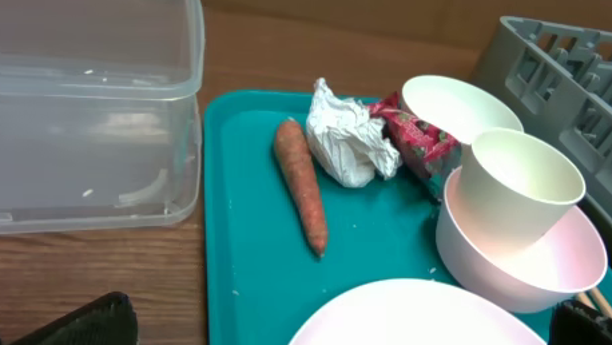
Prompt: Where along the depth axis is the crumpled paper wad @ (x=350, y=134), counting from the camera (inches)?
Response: 12.8

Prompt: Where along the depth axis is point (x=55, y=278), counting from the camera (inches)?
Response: 10.1

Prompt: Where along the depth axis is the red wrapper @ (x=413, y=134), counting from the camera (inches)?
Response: 13.5

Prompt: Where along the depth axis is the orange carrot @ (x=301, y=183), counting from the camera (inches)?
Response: 12.7

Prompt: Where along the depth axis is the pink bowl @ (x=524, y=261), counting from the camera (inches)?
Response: 12.0

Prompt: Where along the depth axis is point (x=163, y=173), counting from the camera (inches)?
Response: 11.1

